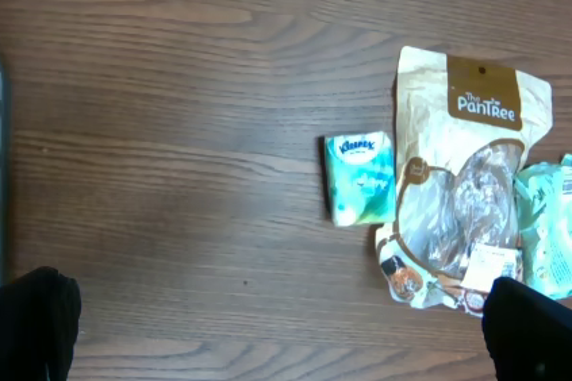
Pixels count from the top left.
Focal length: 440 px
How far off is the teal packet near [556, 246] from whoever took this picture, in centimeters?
39.0 cm
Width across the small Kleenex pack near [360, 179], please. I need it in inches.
2.3 in
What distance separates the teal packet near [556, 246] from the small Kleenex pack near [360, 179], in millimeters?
195 mm
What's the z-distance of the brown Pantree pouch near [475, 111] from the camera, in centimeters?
37.9 cm
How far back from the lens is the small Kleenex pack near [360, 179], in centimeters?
36.0 cm
